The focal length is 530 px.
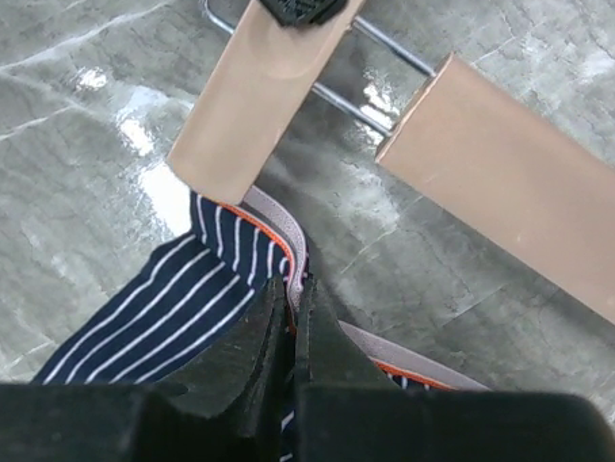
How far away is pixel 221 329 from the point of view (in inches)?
6.60

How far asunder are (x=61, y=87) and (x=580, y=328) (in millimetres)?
183

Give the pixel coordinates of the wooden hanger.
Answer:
(547, 217)

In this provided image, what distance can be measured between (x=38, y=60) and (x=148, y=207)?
62 mm

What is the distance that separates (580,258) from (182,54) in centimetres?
13.0

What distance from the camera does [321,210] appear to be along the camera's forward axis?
16.9cm

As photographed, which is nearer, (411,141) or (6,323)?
(411,141)

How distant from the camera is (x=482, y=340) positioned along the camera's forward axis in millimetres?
165

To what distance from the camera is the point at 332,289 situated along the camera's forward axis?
0.557 ft

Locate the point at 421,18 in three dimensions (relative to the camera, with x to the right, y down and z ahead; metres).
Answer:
(0.035, -0.065, 0.161)

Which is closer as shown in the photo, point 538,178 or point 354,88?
point 538,178

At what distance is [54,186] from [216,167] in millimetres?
85

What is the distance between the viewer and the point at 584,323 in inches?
6.34

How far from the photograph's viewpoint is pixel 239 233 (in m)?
0.162

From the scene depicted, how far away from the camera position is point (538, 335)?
0.535 ft

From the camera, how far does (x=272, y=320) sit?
111 mm

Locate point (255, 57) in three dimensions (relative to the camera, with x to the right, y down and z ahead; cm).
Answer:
(-1.1, -3.7, 11.3)

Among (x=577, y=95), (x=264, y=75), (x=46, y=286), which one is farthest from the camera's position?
(x=46, y=286)
